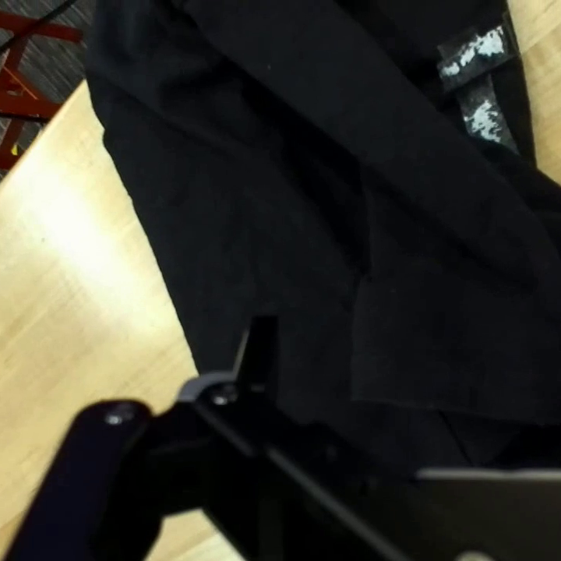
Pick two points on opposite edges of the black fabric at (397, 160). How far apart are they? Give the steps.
Physical size ~ 17.9 cm
Edge pixels: (189, 344), (511, 60)
Size in pixels = sqrt((511 - 189)**2 + (344 - 60)**2) = 429 px
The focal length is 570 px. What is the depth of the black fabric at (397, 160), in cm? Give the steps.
Distance from the camera = focal length * physical size / size in pixels = 570 * 17.9 / 429 = 23.8 cm
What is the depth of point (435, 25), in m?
0.23
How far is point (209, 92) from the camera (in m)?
0.23
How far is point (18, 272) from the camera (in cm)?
36.1
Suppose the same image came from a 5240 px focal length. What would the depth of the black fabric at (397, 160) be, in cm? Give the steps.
Distance from the camera = focal length * physical size / size in pixels = 5240 * 17.9 / 429 = 218.6 cm
